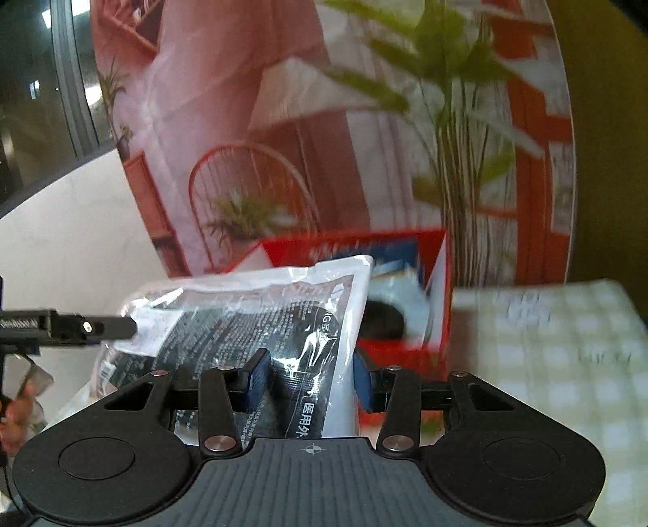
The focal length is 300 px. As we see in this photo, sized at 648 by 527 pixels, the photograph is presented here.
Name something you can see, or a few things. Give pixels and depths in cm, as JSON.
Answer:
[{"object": "red box", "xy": [405, 292], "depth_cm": 30.9}]

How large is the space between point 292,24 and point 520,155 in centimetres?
46.5

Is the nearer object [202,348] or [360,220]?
[202,348]

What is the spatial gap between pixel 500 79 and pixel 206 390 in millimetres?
525

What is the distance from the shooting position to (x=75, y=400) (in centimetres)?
44.6

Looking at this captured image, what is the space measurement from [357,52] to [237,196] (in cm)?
44.7

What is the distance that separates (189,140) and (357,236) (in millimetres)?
556

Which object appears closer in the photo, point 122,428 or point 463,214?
point 122,428

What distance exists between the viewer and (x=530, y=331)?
33.4cm

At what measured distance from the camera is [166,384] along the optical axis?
0.080 meters

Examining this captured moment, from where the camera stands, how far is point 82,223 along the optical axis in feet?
3.164

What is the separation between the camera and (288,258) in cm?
51.1

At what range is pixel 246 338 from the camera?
170mm

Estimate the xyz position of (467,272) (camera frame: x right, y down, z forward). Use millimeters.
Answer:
(301, -20, 519)

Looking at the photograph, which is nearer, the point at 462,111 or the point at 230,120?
the point at 462,111

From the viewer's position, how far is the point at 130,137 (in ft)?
2.649

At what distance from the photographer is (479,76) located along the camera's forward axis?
33.0 cm

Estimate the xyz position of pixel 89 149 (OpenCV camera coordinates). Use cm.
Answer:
(-101.0, -61.1, 101.7)
